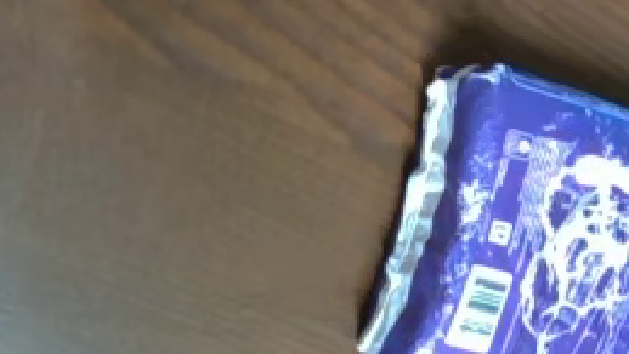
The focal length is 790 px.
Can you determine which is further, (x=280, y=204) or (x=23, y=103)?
(x=280, y=204)

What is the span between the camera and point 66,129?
30.7cm

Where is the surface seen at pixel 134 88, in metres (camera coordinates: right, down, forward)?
(-0.073, -0.036, 0.315)

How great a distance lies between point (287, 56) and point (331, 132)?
0.037 meters

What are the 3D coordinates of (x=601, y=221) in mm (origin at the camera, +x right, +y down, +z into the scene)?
(109, 18, 321)

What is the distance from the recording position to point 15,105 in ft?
0.982

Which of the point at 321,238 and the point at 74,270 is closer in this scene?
the point at 74,270

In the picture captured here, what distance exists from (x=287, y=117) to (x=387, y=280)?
3.20 inches

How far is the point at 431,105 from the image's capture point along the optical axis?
34.5cm

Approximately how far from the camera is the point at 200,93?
1.065ft

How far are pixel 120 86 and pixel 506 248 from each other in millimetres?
164

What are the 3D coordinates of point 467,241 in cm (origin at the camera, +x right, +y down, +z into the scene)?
(5.7, 2.5, 30.8)

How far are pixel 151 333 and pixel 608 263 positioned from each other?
0.186 m

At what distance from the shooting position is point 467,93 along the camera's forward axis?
0.319 metres

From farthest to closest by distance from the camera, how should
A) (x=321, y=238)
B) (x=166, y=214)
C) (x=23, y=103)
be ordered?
(x=321, y=238) > (x=166, y=214) > (x=23, y=103)

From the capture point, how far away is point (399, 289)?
33.1 cm

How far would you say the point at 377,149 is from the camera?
0.354m

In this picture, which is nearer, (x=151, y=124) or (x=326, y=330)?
(x=151, y=124)

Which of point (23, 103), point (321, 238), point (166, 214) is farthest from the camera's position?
point (321, 238)

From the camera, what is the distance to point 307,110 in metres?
0.341

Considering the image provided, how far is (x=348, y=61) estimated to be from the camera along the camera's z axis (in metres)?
0.346

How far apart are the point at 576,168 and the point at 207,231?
14.7cm
